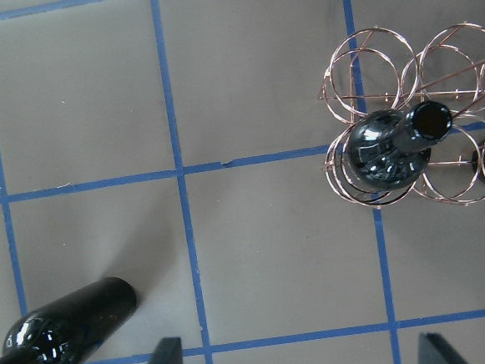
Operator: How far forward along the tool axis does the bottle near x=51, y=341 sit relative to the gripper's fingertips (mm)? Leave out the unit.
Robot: 184
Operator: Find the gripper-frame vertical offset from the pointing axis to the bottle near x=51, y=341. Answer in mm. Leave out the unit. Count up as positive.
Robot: -88
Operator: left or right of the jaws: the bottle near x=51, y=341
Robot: left
